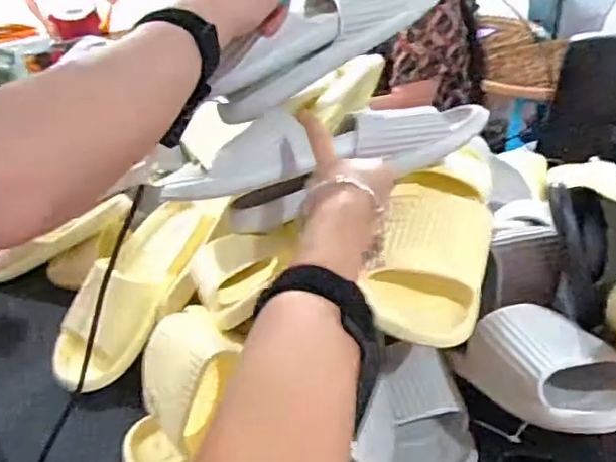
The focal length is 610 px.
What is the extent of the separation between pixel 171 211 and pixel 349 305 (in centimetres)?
50.1

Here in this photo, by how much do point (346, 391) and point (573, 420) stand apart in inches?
9.11

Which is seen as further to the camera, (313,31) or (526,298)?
(526,298)

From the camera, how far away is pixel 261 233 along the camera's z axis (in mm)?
607

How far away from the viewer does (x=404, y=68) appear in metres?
1.465

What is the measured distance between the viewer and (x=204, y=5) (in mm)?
489

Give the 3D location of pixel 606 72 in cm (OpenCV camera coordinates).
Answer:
(71.6, -38.1, 149.1)

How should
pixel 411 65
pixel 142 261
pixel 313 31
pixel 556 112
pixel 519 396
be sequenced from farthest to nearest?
pixel 556 112, pixel 411 65, pixel 142 261, pixel 313 31, pixel 519 396

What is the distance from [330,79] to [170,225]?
278 mm

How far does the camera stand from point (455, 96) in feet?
5.102

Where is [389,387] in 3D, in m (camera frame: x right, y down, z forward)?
(0.072, 0.138, 0.540)

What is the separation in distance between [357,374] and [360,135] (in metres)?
0.297

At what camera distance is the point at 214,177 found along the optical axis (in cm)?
54.8

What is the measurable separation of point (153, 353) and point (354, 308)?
26.2 cm

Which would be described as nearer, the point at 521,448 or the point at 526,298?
the point at 521,448

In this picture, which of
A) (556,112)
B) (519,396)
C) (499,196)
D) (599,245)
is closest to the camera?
(519,396)

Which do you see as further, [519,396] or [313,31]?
[313,31]

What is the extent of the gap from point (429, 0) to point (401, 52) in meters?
0.870

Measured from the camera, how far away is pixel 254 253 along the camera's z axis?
57.1cm

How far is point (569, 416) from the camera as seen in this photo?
0.449 metres

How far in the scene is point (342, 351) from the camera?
1.026 ft

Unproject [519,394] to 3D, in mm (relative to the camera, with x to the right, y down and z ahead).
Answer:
(161, 125, 471)

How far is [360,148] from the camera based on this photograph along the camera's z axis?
567 mm
